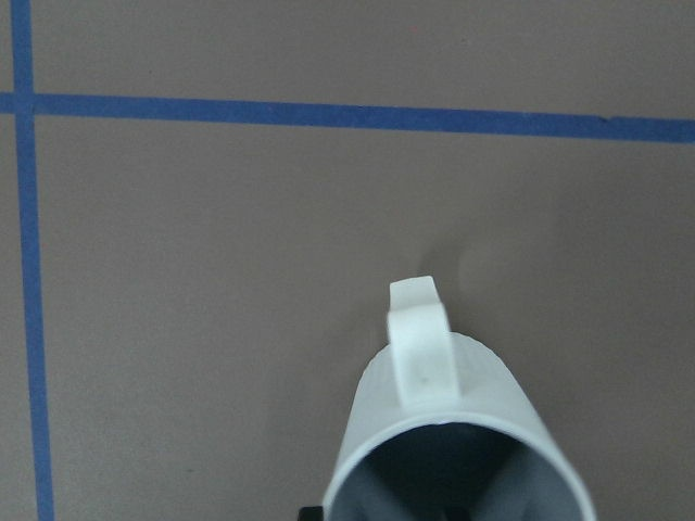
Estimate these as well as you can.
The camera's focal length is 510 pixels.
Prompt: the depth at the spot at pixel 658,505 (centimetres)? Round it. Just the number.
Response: 24

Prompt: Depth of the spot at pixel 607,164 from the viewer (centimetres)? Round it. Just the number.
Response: 22

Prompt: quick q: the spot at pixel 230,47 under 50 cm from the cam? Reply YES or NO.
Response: YES

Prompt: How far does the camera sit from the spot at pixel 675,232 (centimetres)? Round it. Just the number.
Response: 22

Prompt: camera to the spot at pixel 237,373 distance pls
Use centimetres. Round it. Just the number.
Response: 25

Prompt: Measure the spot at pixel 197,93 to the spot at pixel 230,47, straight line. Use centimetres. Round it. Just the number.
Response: 3

